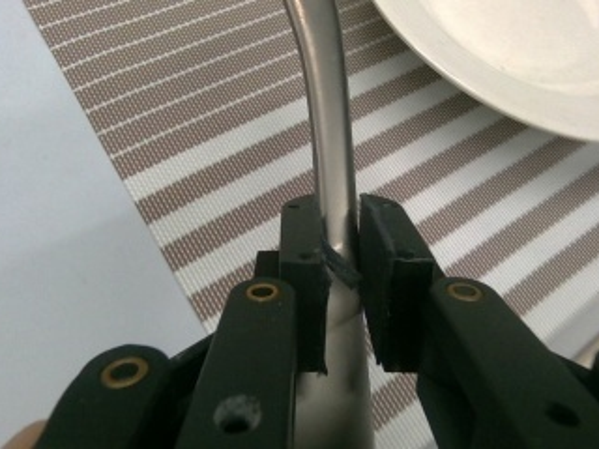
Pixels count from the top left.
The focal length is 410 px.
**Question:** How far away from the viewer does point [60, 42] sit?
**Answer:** Roughly 19.0cm.

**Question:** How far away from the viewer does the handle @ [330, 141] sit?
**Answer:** Roughly 9.8cm.

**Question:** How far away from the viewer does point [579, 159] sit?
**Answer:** Roughly 20.6cm.

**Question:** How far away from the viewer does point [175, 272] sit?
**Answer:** Roughly 16.1cm.

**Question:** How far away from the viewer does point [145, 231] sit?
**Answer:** Roughly 16.5cm.

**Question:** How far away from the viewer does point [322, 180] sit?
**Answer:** Roughly 10.0cm.

